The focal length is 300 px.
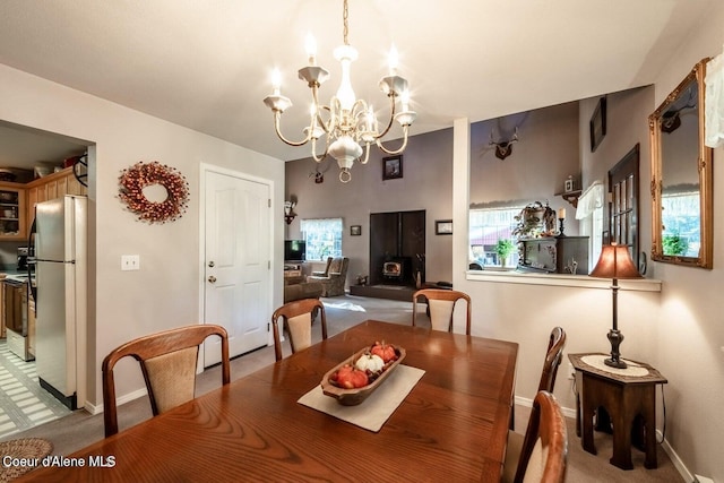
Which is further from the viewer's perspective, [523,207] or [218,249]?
[523,207]

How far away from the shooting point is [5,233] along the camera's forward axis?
4078mm

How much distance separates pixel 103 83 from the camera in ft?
6.71

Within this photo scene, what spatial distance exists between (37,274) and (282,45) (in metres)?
2.94

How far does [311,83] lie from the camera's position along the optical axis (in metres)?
1.25

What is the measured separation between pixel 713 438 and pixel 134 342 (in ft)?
8.48

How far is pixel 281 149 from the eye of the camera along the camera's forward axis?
11.4 feet

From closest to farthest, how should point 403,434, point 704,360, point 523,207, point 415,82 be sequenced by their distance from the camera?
point 403,434 → point 704,360 → point 415,82 → point 523,207

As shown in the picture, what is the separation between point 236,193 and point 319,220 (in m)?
5.37

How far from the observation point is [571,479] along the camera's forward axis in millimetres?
1664

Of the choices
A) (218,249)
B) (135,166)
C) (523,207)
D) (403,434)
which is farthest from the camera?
(523,207)

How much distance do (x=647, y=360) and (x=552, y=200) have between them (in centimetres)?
434

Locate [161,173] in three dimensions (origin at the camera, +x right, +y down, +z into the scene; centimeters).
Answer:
(-173, -58, 260)

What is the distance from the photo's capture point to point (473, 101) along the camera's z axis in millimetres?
2328

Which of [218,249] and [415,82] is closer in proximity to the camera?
[415,82]

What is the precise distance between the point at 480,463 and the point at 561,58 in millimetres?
2121

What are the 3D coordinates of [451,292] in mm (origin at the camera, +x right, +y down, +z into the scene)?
(667, 378, 2240)

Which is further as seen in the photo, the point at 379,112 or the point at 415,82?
the point at 379,112

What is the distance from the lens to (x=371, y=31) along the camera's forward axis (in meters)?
1.57

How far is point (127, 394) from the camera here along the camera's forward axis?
8.07 feet

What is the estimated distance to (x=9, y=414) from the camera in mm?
2238

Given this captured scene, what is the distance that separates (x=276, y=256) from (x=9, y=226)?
148 inches

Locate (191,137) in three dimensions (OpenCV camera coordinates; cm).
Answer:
(-163, -99, 288)
